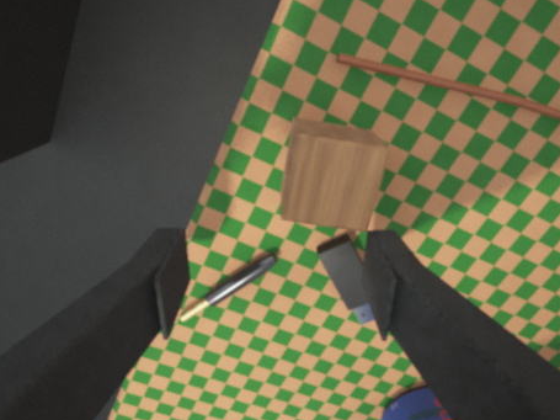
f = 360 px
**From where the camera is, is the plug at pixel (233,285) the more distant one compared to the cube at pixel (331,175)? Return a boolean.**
True

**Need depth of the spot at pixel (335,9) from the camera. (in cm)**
12.4 cm.

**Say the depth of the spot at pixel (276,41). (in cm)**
12.8 cm.

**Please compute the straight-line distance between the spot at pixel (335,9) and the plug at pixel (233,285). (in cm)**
11.6 cm.

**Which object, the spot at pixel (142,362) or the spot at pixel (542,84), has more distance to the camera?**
The spot at pixel (142,362).

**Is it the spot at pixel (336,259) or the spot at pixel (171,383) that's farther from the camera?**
The spot at pixel (171,383).

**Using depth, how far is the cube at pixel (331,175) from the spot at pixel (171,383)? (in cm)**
15.2 cm.

